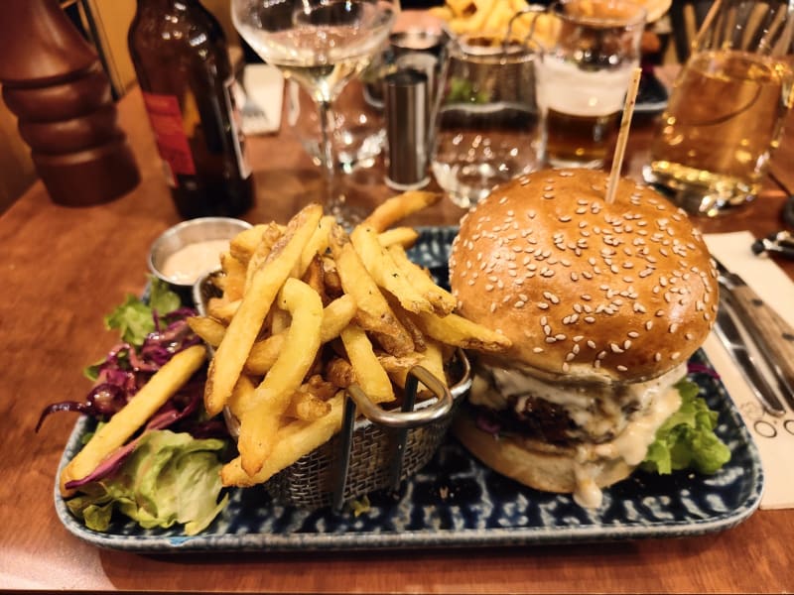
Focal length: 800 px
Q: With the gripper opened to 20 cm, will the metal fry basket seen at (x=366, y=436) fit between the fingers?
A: yes
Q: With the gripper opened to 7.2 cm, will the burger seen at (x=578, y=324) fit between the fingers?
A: no
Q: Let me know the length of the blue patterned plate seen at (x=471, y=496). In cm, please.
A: 29.0 cm
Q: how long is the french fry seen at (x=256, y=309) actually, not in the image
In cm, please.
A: 8.8 cm
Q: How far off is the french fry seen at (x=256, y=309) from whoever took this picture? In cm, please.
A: 30.7 cm
